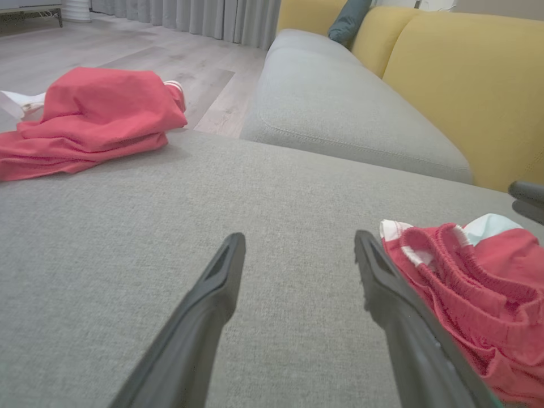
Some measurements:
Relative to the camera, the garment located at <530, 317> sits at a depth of 164mm.
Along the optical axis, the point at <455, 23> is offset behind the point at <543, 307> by 734mm.
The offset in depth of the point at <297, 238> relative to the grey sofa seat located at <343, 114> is -403mm.
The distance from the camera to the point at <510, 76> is 615mm.
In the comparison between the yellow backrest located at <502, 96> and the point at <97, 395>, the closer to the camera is the point at <97, 395>.
